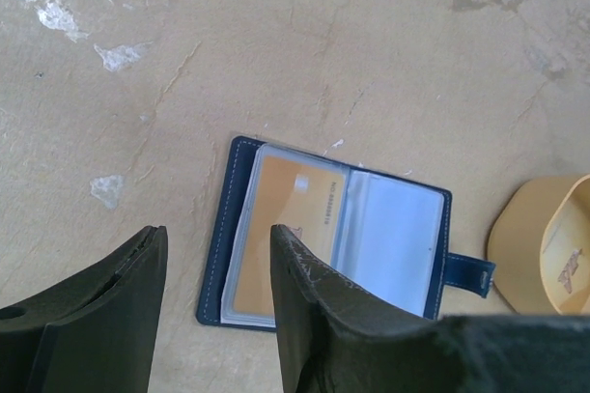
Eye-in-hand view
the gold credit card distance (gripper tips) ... 4 in
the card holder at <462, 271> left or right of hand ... Right
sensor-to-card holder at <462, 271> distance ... 10 in
